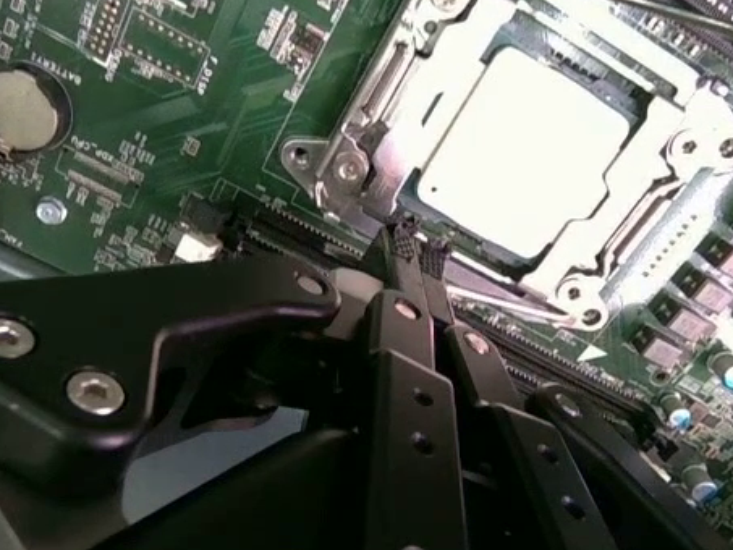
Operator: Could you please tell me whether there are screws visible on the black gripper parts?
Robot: Yes, there are screws visible on the black gripper parts.
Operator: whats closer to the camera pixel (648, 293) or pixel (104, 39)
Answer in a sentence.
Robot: Checking pixel (648, 293) against pixel (104, 39), the one with less depth is pixel (104, 39).
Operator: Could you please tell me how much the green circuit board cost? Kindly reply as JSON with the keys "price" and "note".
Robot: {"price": null, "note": "The price can't be determined from the photo."}
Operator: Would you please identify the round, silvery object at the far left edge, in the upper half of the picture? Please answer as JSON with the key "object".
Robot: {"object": "coin cell battery"}
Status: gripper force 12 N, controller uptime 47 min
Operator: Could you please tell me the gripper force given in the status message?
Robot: 12 N
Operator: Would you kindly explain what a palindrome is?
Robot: A palindrome is a word or phrase that reads the same forwards and backwards, such as "level".
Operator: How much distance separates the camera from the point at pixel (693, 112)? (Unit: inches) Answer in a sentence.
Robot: Relative to the camera, the point at pixel (693, 112) sits at a depth of 6.2 inches.
